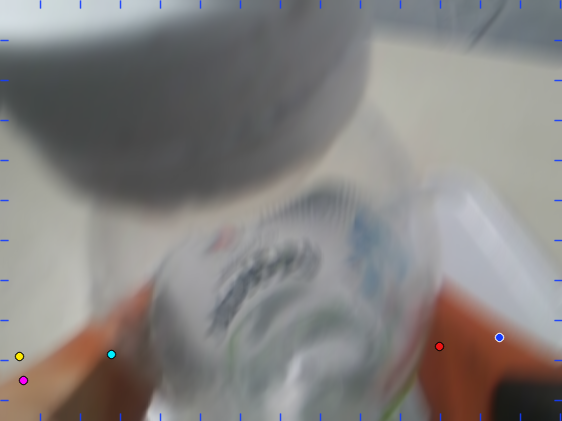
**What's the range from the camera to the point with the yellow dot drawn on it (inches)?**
11.1 in

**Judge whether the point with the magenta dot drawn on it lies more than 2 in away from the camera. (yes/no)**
Yes

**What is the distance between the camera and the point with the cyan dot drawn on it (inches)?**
3.3 in

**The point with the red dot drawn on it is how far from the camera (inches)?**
3.7 in

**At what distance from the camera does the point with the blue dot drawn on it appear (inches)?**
3.3 in

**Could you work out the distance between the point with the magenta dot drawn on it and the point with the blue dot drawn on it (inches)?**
3.3 in

